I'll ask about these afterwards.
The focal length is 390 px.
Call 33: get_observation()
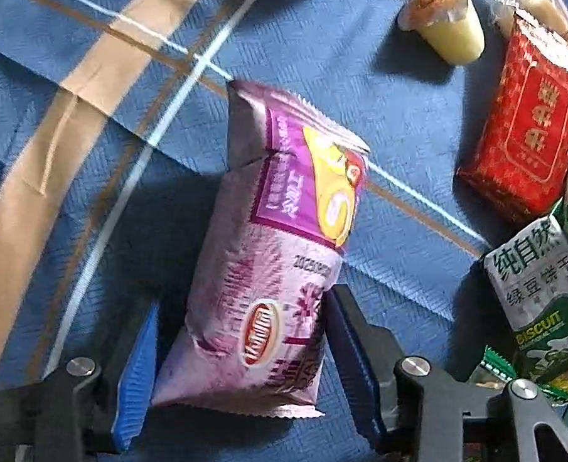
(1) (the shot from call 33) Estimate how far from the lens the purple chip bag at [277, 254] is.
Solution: The purple chip bag at [277, 254] appears at a camera distance of 104 mm.
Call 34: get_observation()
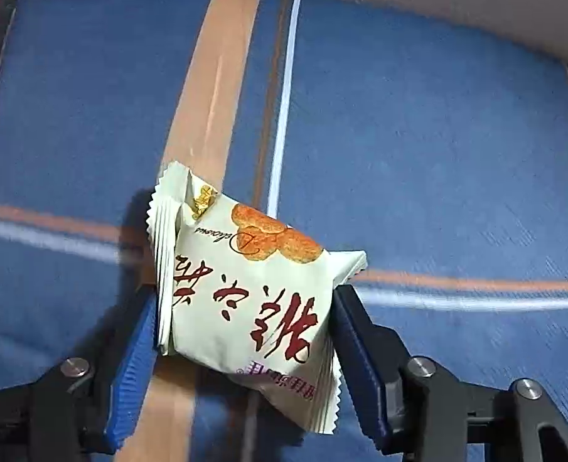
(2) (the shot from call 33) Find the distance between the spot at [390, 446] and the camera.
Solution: From the look of it, the spot at [390, 446] is 72 mm from the camera.
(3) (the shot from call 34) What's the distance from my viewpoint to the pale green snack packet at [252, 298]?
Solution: From where the picture was taken, the pale green snack packet at [252, 298] is about 105 mm away.
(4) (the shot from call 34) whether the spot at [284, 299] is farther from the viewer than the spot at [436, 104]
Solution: no
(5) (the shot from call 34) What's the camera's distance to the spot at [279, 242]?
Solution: Relative to the camera, the spot at [279, 242] sits at a depth of 110 mm.
